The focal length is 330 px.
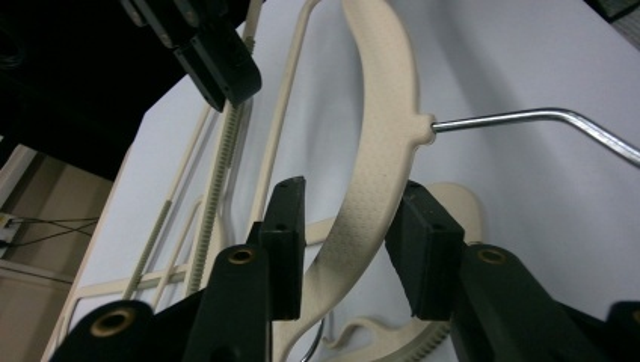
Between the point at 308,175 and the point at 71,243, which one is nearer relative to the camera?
the point at 308,175

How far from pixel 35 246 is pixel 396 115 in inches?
68.40

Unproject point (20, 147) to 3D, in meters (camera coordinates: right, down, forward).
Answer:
(-1.215, -0.138, 1.317)

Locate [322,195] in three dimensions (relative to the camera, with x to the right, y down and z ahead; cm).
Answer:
(0.1, 0.8, 19.0)

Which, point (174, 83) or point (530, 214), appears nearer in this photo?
point (530, 214)

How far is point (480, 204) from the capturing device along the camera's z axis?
130mm

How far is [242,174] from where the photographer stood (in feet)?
0.845

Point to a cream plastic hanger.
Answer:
[378, 144]

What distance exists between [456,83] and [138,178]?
1.304 ft

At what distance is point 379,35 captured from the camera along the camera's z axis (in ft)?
0.268

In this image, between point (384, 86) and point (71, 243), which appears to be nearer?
point (384, 86)

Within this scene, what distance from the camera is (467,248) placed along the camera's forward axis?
7.3cm

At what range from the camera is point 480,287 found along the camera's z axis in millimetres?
61

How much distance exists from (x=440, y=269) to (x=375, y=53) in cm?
5.5

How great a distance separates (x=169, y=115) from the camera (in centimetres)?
46.0

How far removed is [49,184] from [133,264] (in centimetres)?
152.5

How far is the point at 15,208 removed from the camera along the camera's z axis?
1.316m

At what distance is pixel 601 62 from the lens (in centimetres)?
12.6
